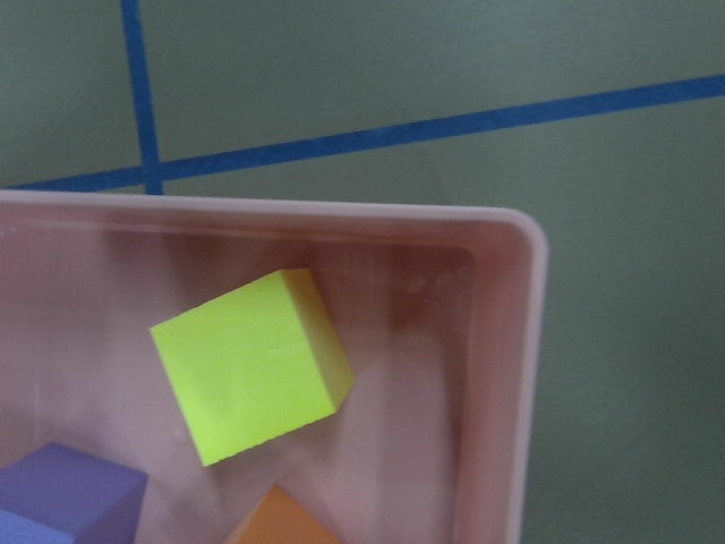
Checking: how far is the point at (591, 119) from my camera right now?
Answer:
0.256 m
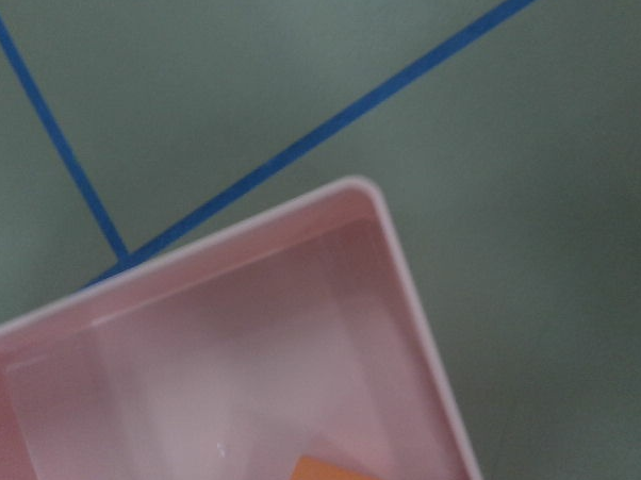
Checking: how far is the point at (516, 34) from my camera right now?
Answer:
0.287 m
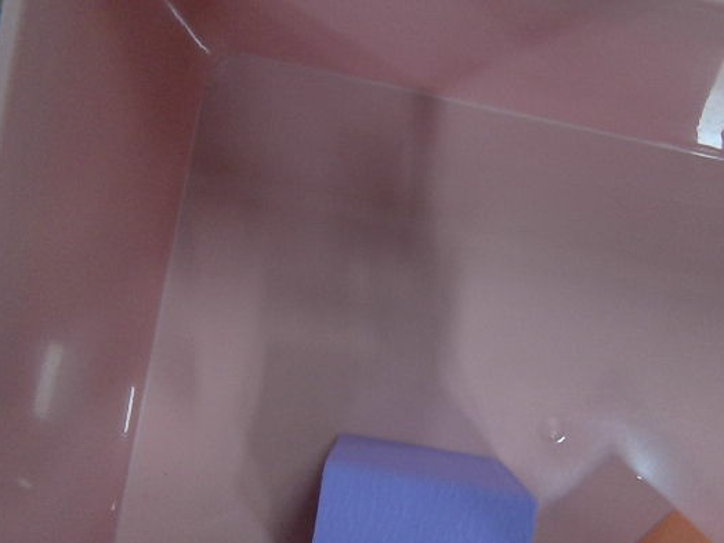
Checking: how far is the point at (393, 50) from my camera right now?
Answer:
0.202 m
